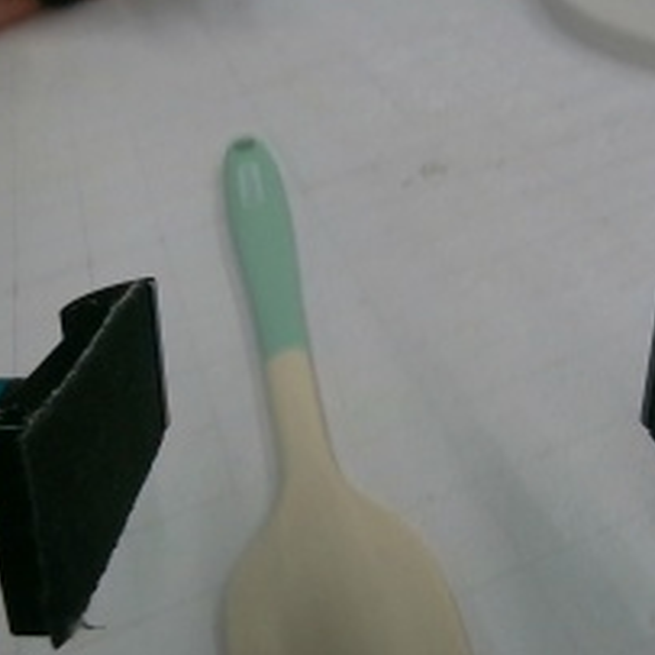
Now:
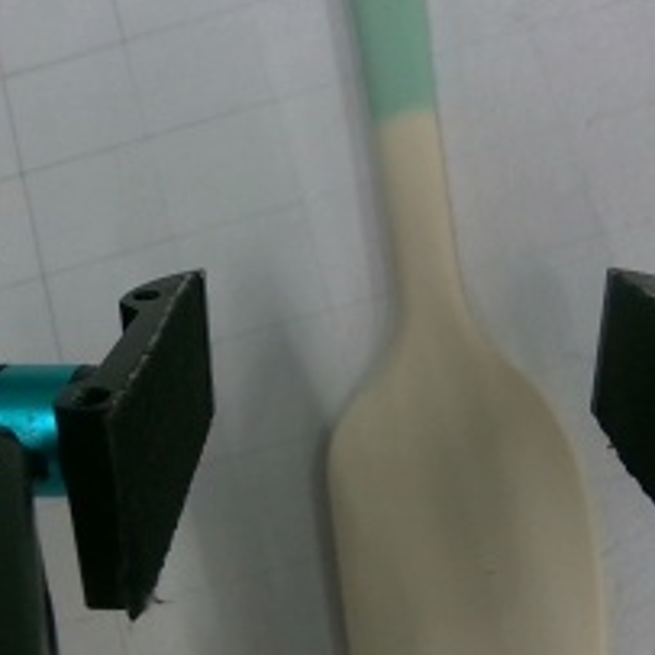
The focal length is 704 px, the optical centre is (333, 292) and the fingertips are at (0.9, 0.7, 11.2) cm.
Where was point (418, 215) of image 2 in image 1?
[296, 412]
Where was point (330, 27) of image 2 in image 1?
[238, 319]
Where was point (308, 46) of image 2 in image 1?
[223, 332]
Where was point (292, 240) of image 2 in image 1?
[208, 449]
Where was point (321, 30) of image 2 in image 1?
[232, 322]
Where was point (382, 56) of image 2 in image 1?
[269, 325]
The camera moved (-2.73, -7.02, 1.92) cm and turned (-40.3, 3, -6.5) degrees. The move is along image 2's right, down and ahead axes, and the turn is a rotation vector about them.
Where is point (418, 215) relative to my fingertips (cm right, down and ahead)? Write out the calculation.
In image 1: (296, 412)
Lens distortion: small
With the camera's turn undone = (296, 412) rotated by (40.3, -3, 6.5) degrees = (266, -133)
Shift in y = -133 - 215 = -348 px
Pixels from centre = -133 - 292 = -425 px
Depth = (focal length × move down - pixels from centre × move ahead) / shift = (704 × (-7.02) - (-425) × 1.92) / (-348) = (-4942.08 - (-816)) / (-348) = -4126.08 / (-348) = 11.9 cm
Right of the camera = (x - centre x) × depth / focal length = (418 - 333) × 11.9 / 704 = 1.4 cm
Down from the camera = (y - centre y) × depth / focal length = (215 - 292) × 11.9 / 704 = -1.3 cm
Offset = (right, down, depth) - fingertips = (1.4, -1.3, 11.9) - (0.9, 0.7, 11.2) = (0.5, -2.0, 0.7) cm
If I closed now, would that point be between the fingertips? maybe
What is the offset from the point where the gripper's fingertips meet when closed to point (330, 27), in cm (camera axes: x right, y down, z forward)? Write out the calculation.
In image 1: (238, 319)
Lens distortion: small
With the camera's turn undone = (238, 319) rotated by (40.3, -3, 6.5) degrees = (198, -281)
Shift in y = -281 - 27 = -308 px
Pixels from centre = -281 - 292 = -573 px
Depth = (focal length × move down - pixels from centre × move ahead) / shift = (704 × (-7.02) - (-573) × 1.92) / (-308) = (-4942.08 - (-1100.16)) / (-308) = -3841.92 / (-308) = 12.5 cm
Right of the camera = (x - centre x) × depth / focal length = (330 - 333) × 12.5 / 704 = -0.1 cm
Down from the camera = (y - centre y) × depth / focal length = (27 - 292) × 12.5 / 704 = -4.7 cm
Offset = (right, down, depth) - fingertips = (-0.1, -4.7, 12.5) - (0.9, 0.7, 11.2) = (-1.0, -5.4, 1.3) cm
If I closed now, would that point be between the fingertips? no
